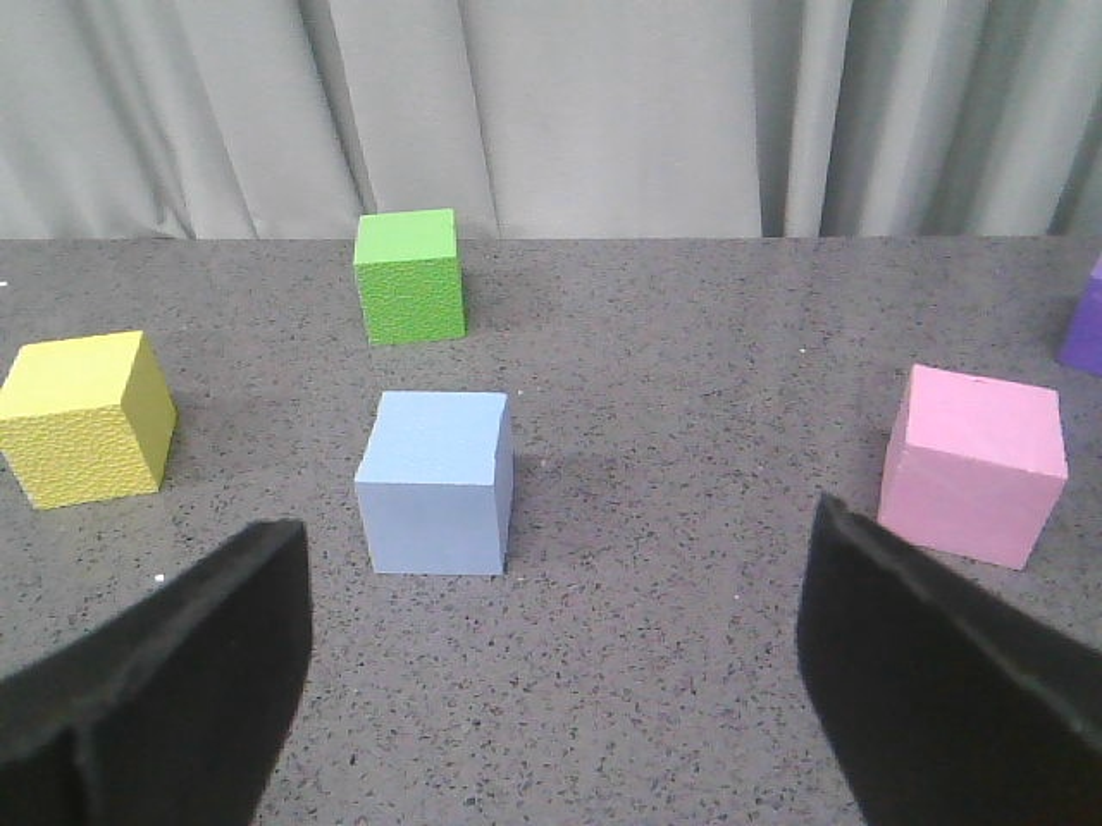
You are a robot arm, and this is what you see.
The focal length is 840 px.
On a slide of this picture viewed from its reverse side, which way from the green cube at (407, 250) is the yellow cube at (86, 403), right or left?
right
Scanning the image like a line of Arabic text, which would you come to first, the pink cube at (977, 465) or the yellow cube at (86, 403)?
the pink cube
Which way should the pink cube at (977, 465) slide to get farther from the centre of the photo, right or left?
right
